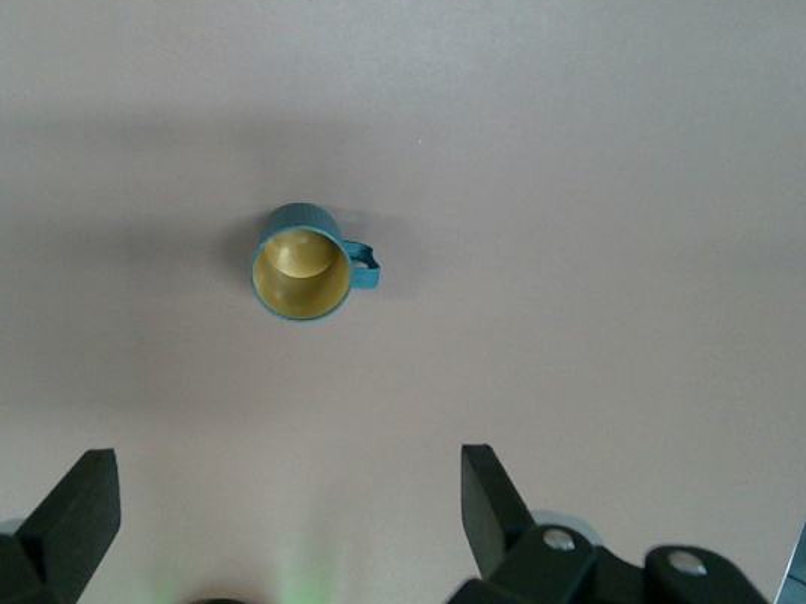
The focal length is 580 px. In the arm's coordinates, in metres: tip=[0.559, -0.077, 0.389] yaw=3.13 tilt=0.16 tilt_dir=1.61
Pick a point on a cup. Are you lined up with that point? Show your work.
Cup: at (306, 263)
Going straight down, the gripper lands at: (308, 195)
Gap right in the image ≈ -0.004 m
Gap up in the image ≈ -0.064 m
Image right, in the arm's axes = (cos(yaw), sin(yaw)) = (cos(3.13), sin(3.13)) = (-1.000, 0.012)
Image up, in the arm's axes = (-sin(yaw), cos(yaw)) = (-0.012, -1.000)
Move = gap right × image right + gap up × image up = -0.004 × (-1.000, 0.012) + (-0.064) × (-0.012, -1.000) = (0.005, 0.064) m
Goal = tip + move = (0.559, -0.077) + (0.005, 0.064) = (0.564, -0.013) m
Length of the move = √(0.005² + 0.064²) = 0.064 m
Lined up (within 0.02 m)? 0.064 ≥ 0.02, so no
